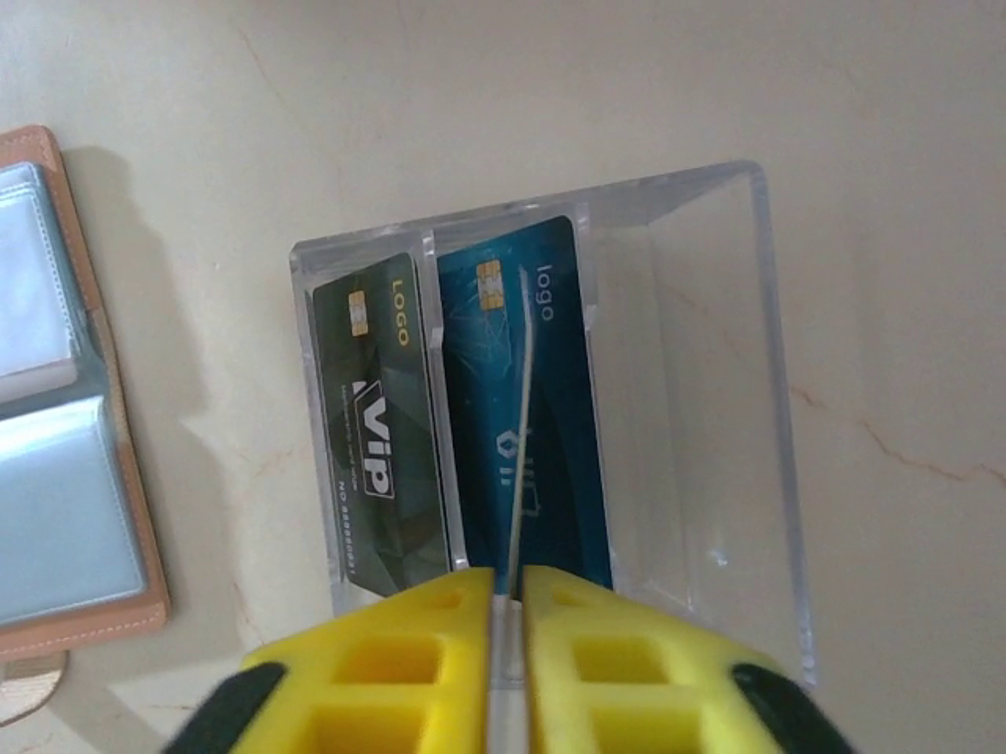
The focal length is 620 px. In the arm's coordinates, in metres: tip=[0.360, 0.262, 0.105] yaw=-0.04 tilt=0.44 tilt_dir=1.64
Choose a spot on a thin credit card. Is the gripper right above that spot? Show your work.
Thin credit card: pixel (510, 451)
Where the gripper would land: (518, 521)
Gap right in the image ≈ -0.003 m
Gap up in the image ≈ 0.015 m
Image right, in the arm's axes = (cos(yaw), sin(yaw)) = (cos(-0.04), sin(-0.04)) = (0.999, -0.040)
Image up, in the arm's axes = (-sin(yaw), cos(yaw)) = (0.040, 0.999)
Move = gap right × image right + gap up × image up = -0.003 × (0.999, -0.040) + 0.015 × (0.040, 0.999) = (-0.002, 0.015) m
Target = tip + move = (0.360, 0.262) + (-0.002, 0.015) = (0.358, 0.277) m
Distance to move = √((-0.002)² + 0.015²) = 0.015 m
Lined up (within 0.02 m)? 0.015 < 0.02, so yes
